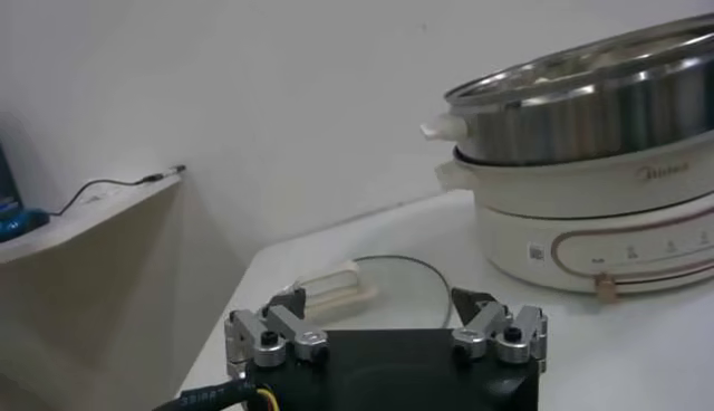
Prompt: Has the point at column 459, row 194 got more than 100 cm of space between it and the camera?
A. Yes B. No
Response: B

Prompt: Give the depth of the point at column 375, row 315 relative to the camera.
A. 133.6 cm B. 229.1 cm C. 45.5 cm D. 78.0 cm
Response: C

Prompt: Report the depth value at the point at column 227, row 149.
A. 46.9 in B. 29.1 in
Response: B

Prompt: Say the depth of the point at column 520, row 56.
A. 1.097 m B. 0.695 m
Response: B

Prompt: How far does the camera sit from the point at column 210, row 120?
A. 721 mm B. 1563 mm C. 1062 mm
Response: A

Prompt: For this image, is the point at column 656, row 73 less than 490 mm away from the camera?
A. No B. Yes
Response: B

